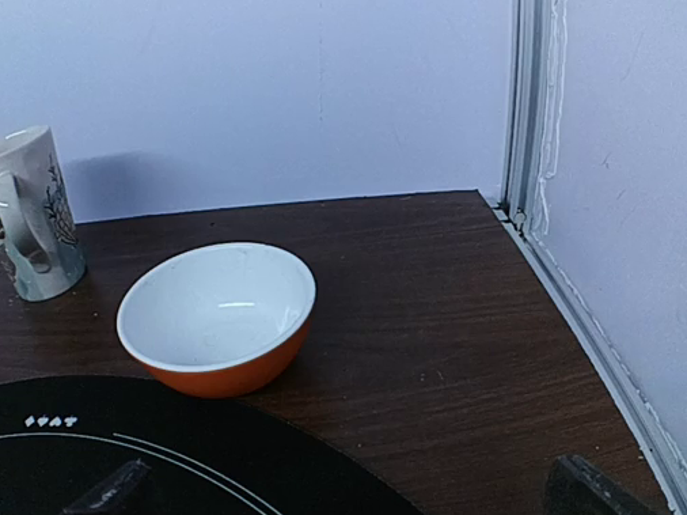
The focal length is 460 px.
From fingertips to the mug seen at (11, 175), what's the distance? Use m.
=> Approx. 0.319 m
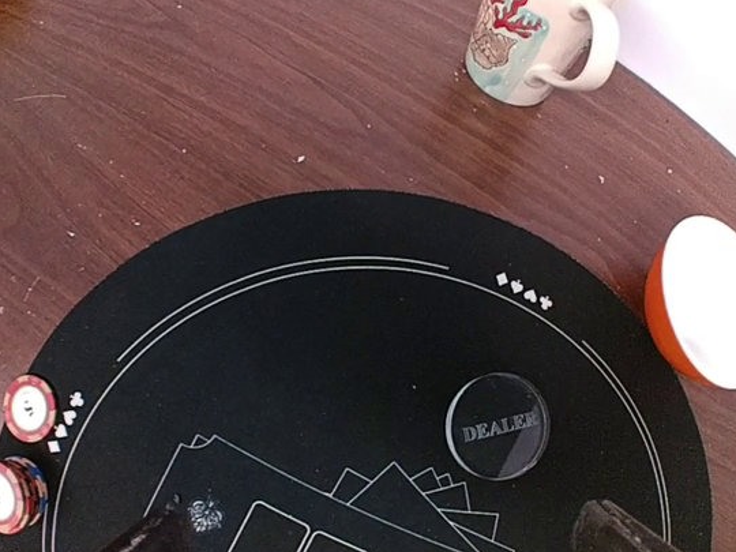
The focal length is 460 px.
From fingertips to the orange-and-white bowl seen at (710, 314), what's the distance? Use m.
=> Approx. 0.293 m
